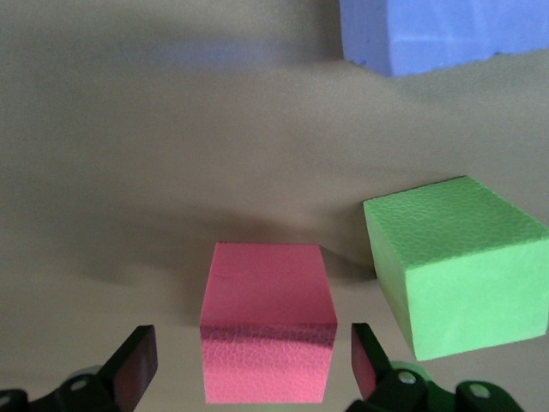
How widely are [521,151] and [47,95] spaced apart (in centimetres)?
23.1

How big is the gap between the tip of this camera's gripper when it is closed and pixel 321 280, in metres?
0.041

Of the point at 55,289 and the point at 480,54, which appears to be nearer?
the point at 480,54

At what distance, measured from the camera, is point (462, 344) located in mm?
147

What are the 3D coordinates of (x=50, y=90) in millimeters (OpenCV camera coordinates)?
(-102, -52, 147)

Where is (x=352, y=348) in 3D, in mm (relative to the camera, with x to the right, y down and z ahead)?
(33, 62, 145)

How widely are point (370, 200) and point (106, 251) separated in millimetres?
151

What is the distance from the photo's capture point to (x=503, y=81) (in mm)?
152

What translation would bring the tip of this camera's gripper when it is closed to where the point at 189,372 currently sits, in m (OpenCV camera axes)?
(-0.054, 0.063, 0.080)

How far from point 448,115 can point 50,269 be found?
234 mm

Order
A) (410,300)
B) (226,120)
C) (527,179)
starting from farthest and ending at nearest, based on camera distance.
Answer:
1. (527,179)
2. (226,120)
3. (410,300)

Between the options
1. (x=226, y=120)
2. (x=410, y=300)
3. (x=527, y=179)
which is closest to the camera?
(x=410, y=300)

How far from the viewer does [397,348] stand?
237 millimetres

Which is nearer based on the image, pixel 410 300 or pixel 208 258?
pixel 410 300

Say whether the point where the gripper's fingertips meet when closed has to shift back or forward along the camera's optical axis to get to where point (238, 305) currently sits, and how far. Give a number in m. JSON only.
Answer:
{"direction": "back", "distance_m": 0.018}

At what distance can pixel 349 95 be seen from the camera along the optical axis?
153 millimetres

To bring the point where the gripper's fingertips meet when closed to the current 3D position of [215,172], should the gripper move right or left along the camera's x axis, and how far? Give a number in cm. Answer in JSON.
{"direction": "left", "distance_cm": 2.0}

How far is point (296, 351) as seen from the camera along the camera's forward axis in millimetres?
145

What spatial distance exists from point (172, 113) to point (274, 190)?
0.204 feet

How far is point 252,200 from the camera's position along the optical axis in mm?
177

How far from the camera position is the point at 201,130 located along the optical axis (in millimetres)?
158

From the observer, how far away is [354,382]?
0.839 ft

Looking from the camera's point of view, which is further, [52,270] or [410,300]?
[52,270]

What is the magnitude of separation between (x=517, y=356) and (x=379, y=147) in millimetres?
209

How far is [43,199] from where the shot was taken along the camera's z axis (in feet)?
0.567

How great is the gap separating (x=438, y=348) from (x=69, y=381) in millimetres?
144

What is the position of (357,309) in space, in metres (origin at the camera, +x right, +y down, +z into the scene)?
(0.053, 0.067, 0.217)
